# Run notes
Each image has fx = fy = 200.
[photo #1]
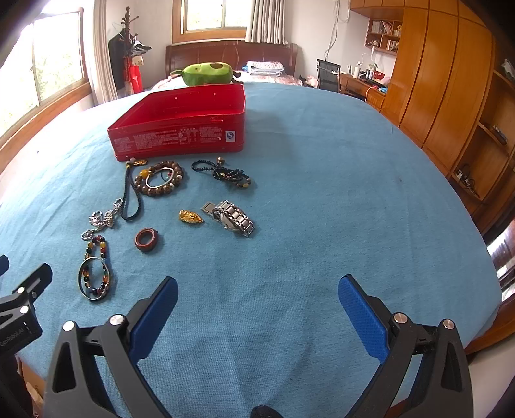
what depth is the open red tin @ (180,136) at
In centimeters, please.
28.8 cm
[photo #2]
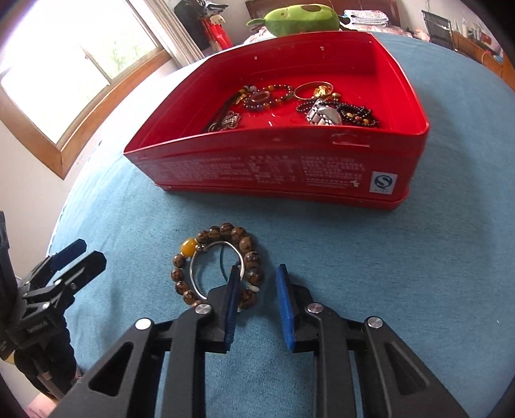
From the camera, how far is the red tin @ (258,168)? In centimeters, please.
12.6 cm
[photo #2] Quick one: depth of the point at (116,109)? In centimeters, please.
110.6 cm
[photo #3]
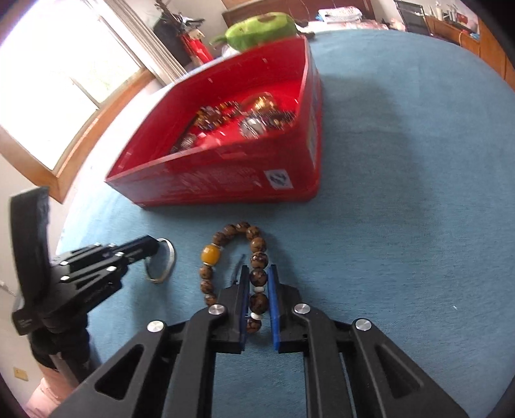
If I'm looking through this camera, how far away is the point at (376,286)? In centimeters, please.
10.2 cm
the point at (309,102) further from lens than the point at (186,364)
Yes
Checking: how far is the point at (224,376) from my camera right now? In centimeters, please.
10.6 cm
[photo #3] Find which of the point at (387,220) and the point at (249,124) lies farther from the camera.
The point at (249,124)
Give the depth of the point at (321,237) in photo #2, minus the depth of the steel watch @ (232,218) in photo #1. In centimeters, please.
-8.7 cm
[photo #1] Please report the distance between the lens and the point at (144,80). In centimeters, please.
211.1 cm
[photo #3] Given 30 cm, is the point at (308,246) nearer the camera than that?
Yes
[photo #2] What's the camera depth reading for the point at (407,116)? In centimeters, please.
9.1 cm
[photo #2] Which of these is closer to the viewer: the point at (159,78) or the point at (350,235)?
The point at (350,235)
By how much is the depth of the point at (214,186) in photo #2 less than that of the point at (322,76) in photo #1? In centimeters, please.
182.9 cm
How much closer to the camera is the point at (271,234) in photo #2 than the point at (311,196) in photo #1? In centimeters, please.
12.4 cm
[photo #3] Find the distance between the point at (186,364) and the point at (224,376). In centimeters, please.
9.8 cm
